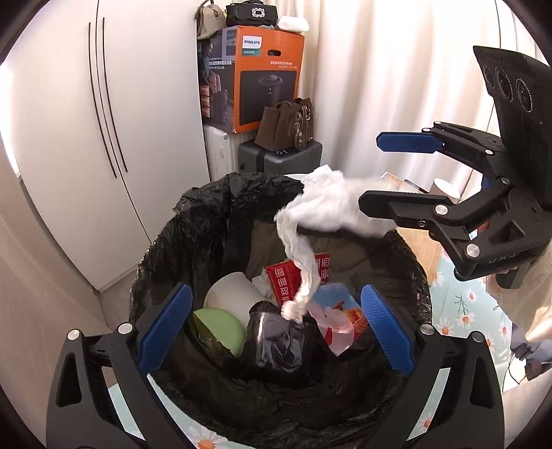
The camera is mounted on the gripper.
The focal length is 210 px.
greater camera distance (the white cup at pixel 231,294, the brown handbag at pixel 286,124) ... the brown handbag
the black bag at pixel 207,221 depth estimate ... 20 cm
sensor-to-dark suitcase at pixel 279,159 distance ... 90 cm
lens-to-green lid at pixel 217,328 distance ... 19 cm
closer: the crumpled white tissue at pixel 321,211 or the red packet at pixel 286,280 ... the crumpled white tissue
